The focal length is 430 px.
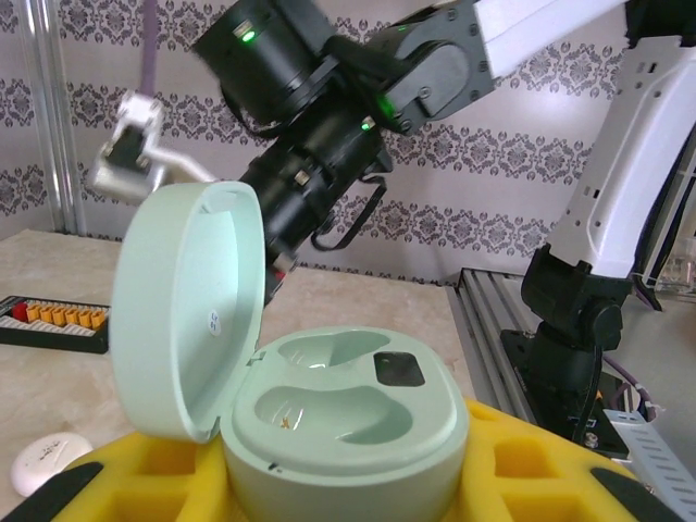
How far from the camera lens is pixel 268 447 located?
0.186ft

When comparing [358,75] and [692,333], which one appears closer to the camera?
[358,75]

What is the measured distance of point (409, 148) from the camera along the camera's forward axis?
690 millimetres

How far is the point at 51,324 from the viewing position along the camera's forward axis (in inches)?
17.68

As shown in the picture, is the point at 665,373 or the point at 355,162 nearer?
the point at 355,162

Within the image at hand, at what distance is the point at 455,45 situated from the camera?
0.800 feet

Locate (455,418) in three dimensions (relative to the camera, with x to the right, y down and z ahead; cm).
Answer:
(1.7, 2.3, 6.5)

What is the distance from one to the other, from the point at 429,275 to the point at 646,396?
375 millimetres

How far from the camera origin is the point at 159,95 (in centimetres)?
69.9

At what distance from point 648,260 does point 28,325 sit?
2.890 ft

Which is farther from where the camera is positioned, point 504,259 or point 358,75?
point 504,259

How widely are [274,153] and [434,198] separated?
498 millimetres

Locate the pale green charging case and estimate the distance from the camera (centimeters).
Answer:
(348, 419), 7.0 centimeters

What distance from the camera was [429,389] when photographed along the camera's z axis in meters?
0.072

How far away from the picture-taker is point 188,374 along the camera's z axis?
2.65 inches

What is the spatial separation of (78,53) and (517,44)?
28.07 inches

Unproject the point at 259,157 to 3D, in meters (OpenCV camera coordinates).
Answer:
(-0.051, -0.067, 0.266)

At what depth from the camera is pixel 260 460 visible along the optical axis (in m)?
0.057
